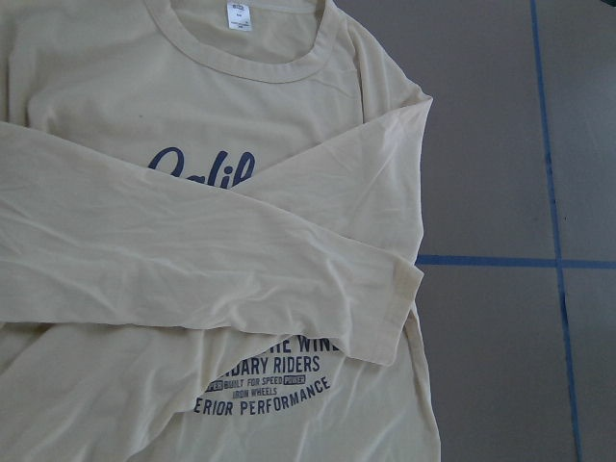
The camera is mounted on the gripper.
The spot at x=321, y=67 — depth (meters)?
About 0.424 m.
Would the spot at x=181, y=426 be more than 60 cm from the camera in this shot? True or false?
False.
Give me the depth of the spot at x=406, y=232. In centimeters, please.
About 41.8 cm.
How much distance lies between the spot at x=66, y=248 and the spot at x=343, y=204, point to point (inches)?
About 8.9 in.
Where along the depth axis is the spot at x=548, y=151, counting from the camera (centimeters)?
About 56.2 cm.
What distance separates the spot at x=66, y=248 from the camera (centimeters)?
About 30.7 cm.
